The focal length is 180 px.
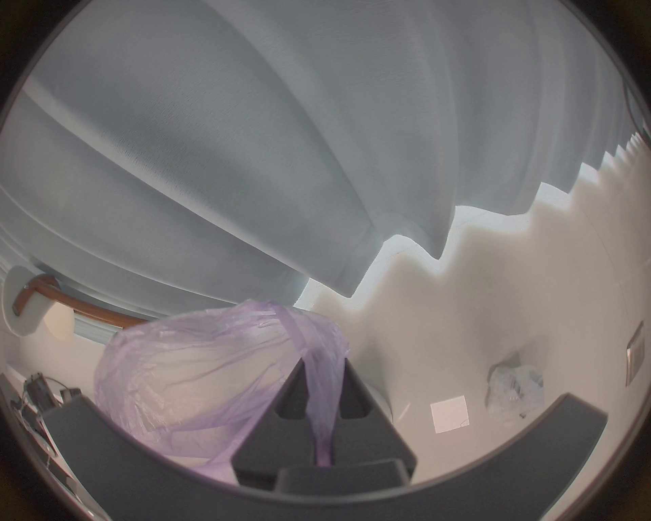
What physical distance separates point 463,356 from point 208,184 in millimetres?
462

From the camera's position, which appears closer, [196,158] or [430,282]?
[196,158]

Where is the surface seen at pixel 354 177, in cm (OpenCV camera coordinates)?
(4.5, -12.5, 24.8)

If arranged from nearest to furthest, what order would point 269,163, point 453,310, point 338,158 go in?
1. point 269,163
2. point 338,158
3. point 453,310

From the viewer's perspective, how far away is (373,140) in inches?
6.97

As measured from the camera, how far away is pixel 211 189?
5.52 inches

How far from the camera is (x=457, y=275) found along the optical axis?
1.036ft

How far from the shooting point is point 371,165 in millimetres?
221

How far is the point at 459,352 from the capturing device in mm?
258

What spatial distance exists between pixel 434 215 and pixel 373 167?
0.373 ft

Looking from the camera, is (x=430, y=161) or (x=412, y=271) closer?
(x=430, y=161)

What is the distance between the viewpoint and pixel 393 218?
1.065ft

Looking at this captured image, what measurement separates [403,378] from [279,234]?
1.170 ft

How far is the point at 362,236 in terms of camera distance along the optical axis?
336 millimetres

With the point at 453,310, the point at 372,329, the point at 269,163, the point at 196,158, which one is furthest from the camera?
the point at 372,329

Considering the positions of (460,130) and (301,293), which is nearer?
(460,130)

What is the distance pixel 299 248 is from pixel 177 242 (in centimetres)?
20.6

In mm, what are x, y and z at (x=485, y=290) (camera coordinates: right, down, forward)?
(320, 58, 271)

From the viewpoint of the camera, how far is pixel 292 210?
0.211 m

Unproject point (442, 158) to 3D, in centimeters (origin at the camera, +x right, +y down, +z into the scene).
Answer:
(12.2, -10.7, 14.6)

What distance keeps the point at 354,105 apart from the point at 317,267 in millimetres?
221

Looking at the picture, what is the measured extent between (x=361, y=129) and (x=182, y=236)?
0.995 ft

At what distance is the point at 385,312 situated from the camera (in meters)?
0.377
